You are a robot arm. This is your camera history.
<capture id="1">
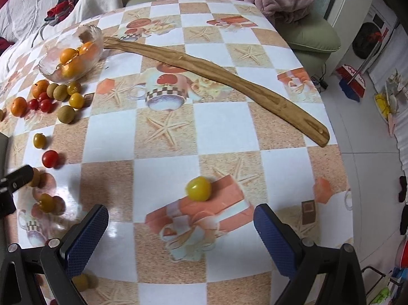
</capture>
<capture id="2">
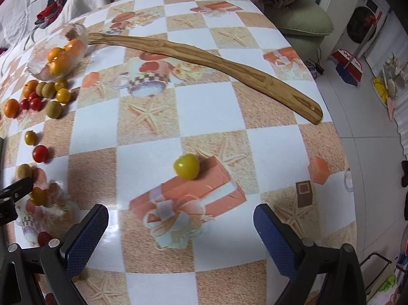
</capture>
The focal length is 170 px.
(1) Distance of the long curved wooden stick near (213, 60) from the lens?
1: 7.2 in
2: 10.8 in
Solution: 1
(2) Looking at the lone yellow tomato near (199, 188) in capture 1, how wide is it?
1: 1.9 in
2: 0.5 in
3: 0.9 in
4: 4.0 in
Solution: 3
